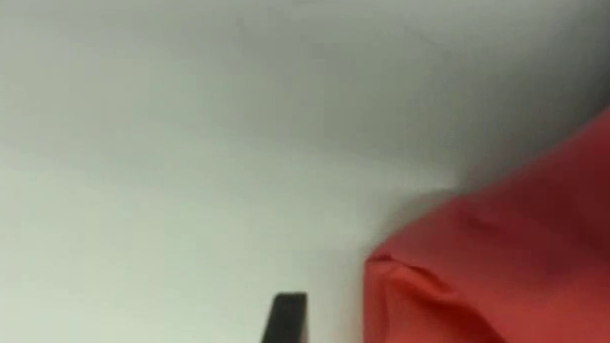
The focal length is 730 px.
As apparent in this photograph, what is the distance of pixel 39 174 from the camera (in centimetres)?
23.5

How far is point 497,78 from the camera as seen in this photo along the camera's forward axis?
0.216 m

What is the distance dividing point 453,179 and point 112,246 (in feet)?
0.358

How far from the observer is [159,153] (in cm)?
23.0

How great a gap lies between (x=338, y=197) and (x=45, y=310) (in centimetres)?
10.2

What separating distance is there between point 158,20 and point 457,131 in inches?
3.73

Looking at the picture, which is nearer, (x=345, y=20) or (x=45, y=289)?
(x=345, y=20)

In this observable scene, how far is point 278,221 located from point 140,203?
0.044m

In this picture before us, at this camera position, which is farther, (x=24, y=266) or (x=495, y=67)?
(x=24, y=266)

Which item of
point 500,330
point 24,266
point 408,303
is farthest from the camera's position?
point 24,266

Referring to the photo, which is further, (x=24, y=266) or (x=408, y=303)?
(x=24, y=266)

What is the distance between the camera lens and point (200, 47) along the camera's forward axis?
22.4cm

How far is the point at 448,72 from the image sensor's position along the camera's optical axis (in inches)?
8.56

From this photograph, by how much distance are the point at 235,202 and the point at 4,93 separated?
0.077 m

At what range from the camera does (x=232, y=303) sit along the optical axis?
0.233 meters

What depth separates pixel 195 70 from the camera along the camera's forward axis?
22.5 centimetres

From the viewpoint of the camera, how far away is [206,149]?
0.228 meters

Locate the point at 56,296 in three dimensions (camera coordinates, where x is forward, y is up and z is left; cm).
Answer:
(24.0, -4.1, 8.0)

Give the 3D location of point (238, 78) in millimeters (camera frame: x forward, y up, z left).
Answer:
(224, 28, 20)

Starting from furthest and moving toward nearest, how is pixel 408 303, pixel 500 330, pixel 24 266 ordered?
pixel 24 266, pixel 408 303, pixel 500 330

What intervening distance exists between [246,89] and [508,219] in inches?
3.43

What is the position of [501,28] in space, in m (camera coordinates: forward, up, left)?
(0.214, 0.042, -0.058)

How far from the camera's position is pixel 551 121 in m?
0.216
